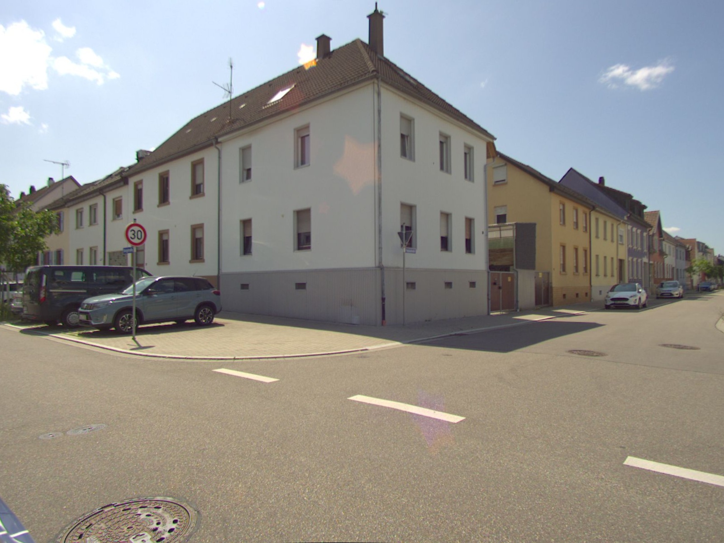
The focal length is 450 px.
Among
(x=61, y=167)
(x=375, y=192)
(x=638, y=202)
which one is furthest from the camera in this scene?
(x=638, y=202)

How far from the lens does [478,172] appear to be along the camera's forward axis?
20079 mm

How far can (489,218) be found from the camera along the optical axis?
808 inches

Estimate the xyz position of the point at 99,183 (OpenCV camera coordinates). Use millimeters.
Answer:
(-20098, -6567, 33554)

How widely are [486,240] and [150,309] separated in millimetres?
14157

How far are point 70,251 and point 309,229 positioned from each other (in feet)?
84.1

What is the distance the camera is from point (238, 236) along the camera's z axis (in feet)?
62.8

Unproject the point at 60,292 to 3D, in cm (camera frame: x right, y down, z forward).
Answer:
(-938, 64, 1362)

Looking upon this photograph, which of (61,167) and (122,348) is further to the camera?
(61,167)

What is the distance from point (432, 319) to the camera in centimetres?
1664

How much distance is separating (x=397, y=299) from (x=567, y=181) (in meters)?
39.0

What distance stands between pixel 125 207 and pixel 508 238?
2268cm

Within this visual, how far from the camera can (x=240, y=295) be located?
61.6 ft

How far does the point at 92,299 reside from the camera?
12.6 m

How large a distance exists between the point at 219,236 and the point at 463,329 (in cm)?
1137

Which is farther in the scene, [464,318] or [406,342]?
[464,318]

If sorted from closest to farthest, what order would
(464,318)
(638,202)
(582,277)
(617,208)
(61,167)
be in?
(464,318)
(582,277)
(61,167)
(617,208)
(638,202)

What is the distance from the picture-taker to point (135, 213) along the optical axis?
83.9ft

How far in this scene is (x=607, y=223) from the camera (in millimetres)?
37946

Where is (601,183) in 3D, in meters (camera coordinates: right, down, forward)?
(27.28, -9.72, 53.01)

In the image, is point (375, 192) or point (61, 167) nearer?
point (375, 192)

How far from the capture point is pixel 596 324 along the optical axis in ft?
56.7

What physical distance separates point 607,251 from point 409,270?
2887cm
